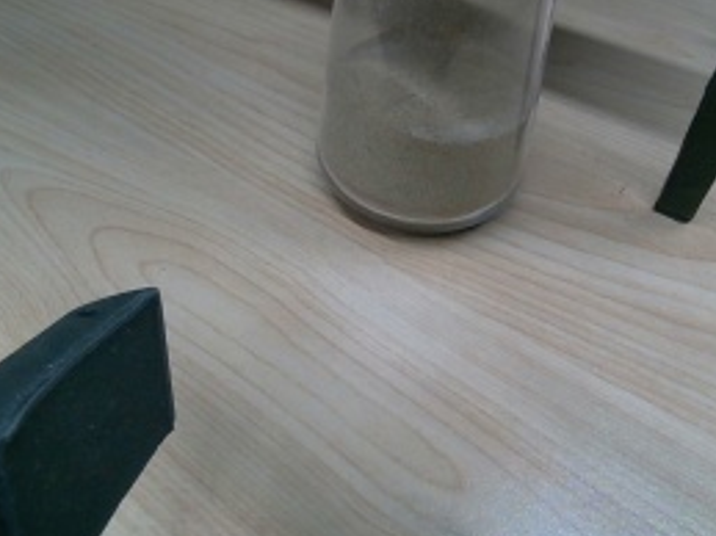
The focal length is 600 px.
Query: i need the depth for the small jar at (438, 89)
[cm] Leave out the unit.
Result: 13.0
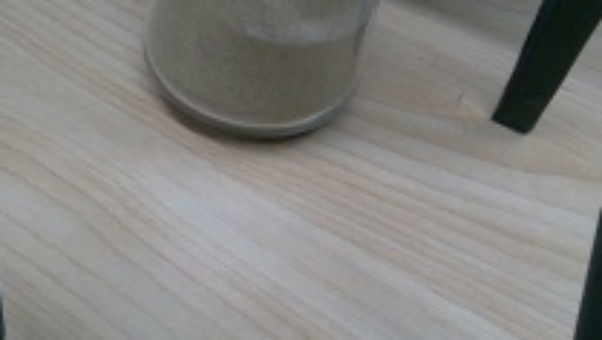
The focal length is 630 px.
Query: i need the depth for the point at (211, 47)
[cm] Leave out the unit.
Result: 13.7
